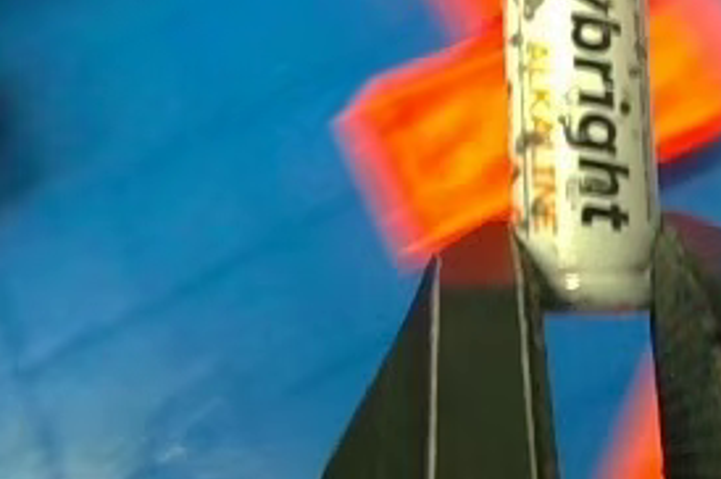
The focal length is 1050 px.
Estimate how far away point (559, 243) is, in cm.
9.6
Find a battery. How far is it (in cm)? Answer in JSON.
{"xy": [580, 56], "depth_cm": 10.0}
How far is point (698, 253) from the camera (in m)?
0.084
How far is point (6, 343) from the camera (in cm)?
18.5
